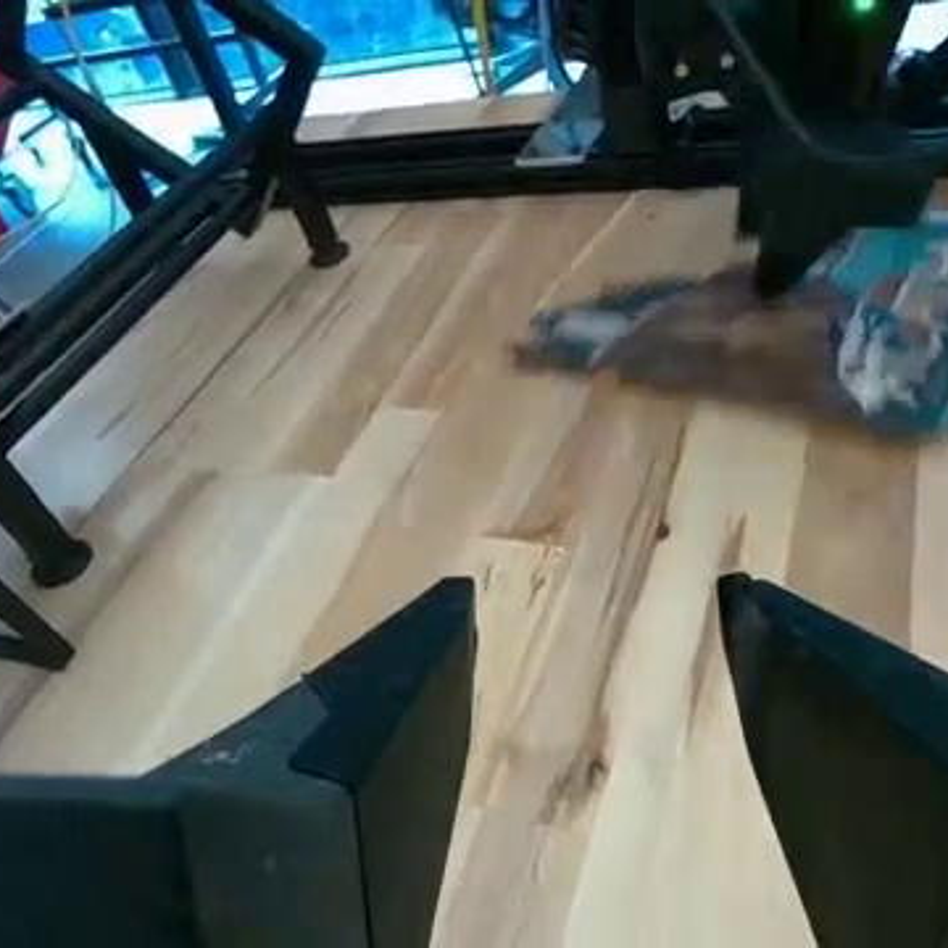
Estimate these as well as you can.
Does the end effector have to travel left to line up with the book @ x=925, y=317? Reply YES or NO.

NO

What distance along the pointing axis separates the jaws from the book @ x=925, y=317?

Around 12.1 inches

